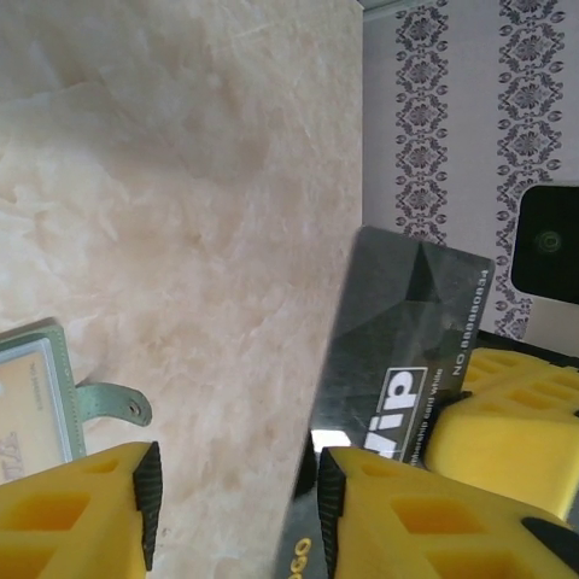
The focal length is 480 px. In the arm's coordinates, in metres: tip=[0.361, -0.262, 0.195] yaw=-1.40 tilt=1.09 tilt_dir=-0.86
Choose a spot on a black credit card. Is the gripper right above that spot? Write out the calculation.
Black credit card: pixel (401, 349)
Going straight down, the gripper lands: left of the picture
Error right in the picture ~ 0.023 m
Error up in the picture ~ 0.023 m
Picture right, in the arm's axes = (cos(yaw), sin(yaw)) = (cos(-1.40), sin(-1.40)) = (0.170, -0.985)
Picture up, in the arm's axes = (-sin(yaw), cos(yaw)) = (0.985, 0.170)
Move = error right * picture right + error up * picture up = 0.023 * (0.170, -0.985) + 0.023 * (0.985, 0.170) = (0.027, -0.019) m
New position = tip + move = (0.361, -0.262) + (0.027, -0.019) = (0.388, -0.281) m
Length of the move = sqrt(0.027**2 + (-0.019)**2) = 0.033 m
Lined up (within 0.02 m)? 0.033 >= 0.02, so no
